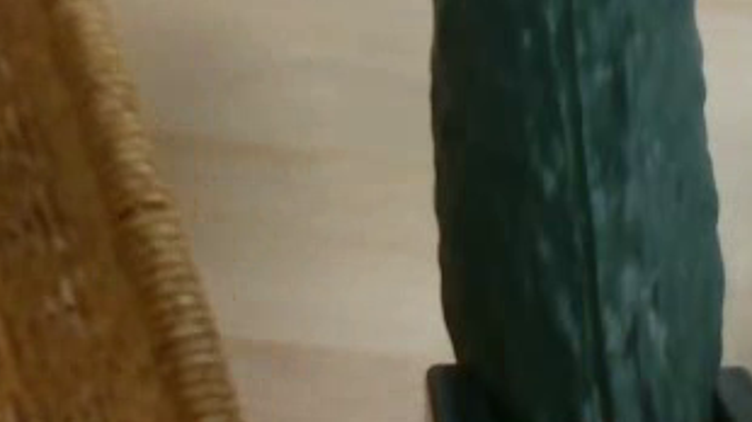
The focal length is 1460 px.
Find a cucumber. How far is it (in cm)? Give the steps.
Pixel: (568, 81)
Endpoints: (436, 144), (704, 128)
Apparent size = sqrt((704 - 436)^2 + (144 - 128)^2) = 268 px
Actual size: about 3.0 cm
Depth = focal length * actual size / apparent size = 1460 * 3.0 / 268 = 16.3 cm
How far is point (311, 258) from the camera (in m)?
0.338
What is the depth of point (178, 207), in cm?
34.0
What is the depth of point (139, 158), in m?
0.265
